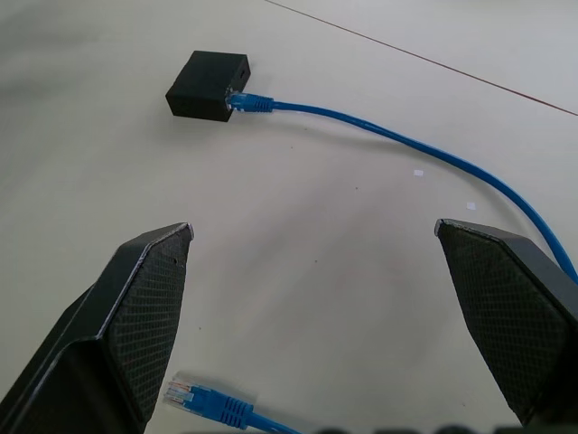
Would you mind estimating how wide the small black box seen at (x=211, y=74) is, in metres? 0.047 m
